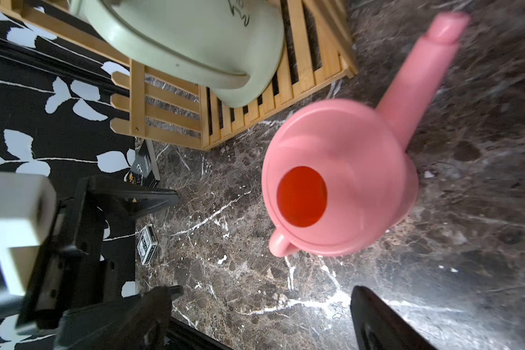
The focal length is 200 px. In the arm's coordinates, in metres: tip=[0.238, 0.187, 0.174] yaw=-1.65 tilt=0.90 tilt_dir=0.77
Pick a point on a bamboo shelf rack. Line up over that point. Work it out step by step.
Bamboo shelf rack: pixel (222, 122)
Where the gripper would land: (363, 241)
Gap right in the picture ≈ -0.230 m
Gap up in the picture ≈ 0.173 m
Picture right, in the arm's axes = (cos(yaw), sin(yaw)) = (cos(-1.65), sin(-1.65)) = (-0.079, -0.997)
Picture up, in the arm's axes = (-sin(yaw), cos(yaw)) = (0.997, -0.079)
Move = gap right · picture right + gap up · picture up = -0.230 · (-0.079, -0.997) + 0.173 · (0.997, -0.079) = (0.191, 0.216) m
Goal = tip + move = (0.238, 0.187) + (0.191, 0.216) = (0.429, 0.403) m
Distance to move = √(0.191² + 0.216²) = 0.288 m
Lined up to begin with (within 0.02 m)? 0.288 ≥ 0.02, so no
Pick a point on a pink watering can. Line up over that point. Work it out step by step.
Pink watering can: pixel (340, 175)
Where the gripper would land: (363, 241)
Gap right in the picture ≈ 0.022 m (measured parallel to the ground, though from here the point appears left of the landing spot)
Gap up in the picture ≈ 0.056 m
Picture right, in the arm's axes = (cos(yaw), sin(yaw)) = (cos(-1.65), sin(-1.65)) = (-0.079, -0.997)
Picture up, in the arm's axes = (-sin(yaw), cos(yaw)) = (0.997, -0.079)
Move = gap right · picture right + gap up · picture up = 0.022 · (-0.079, -0.997) + 0.056 · (0.997, -0.079) = (0.054, -0.026) m
Goal = tip + move = (0.238, 0.187) + (0.054, -0.026) = (0.292, 0.161) m
Distance to move = √(0.054² + (-0.026)²) = 0.060 m
Lined up to begin with (within 0.02 m)? 0.060 ≥ 0.02, so no
